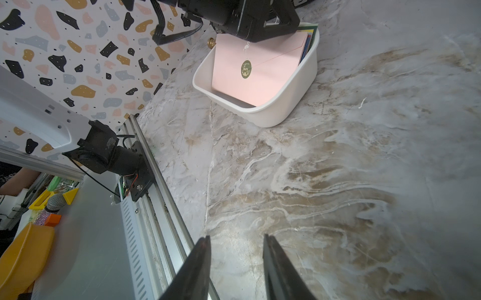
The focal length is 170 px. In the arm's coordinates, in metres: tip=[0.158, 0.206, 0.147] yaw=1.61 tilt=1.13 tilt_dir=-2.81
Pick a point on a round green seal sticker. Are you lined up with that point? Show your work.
Round green seal sticker: pixel (246, 68)
Where the gripper would land if lowered straight down: (297, 256)
Error right in the picture ≈ -0.029 m
Error up in the picture ≈ 0.285 m
Picture right, in the arm's axes = (cos(yaw), sin(yaw)) = (cos(1.61), sin(1.61)) = (-0.039, 0.999)
Picture up, in the arm's axes = (-sin(yaw), cos(yaw)) = (-0.999, -0.039)
Move = error right × picture right + error up × picture up = -0.029 × (-0.039, 0.999) + 0.285 × (-0.999, -0.039) = (-0.284, -0.040) m
Goal = tip + move = (0.158, 0.206) + (-0.284, -0.040) = (-0.126, 0.166) m
Distance to move = √((-0.284)² + (-0.040)²) = 0.287 m
Lined up (within 0.02 m)? 0.287 ≥ 0.02, so no
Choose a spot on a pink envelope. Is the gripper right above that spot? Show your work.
Pink envelope: pixel (260, 83)
Where the gripper would land if lowered straight down: (297, 256)
Error right in the picture ≈ -0.010 m
Error up in the picture ≈ 0.250 m
Picture right, in the arm's axes = (cos(yaw), sin(yaw)) = (cos(1.61), sin(1.61)) = (-0.039, 0.999)
Picture up, in the arm's axes = (-sin(yaw), cos(yaw)) = (-0.999, -0.039)
Move = error right × picture right + error up × picture up = -0.010 × (-0.039, 0.999) + 0.250 × (-0.999, -0.039) = (-0.249, -0.020) m
Goal = tip + move = (0.158, 0.206) + (-0.249, -0.020) = (-0.091, 0.186) m
Distance to move = √((-0.249)² + (-0.020)²) = 0.250 m
Lined up (within 0.02 m)? 0.250 ≥ 0.02, so no
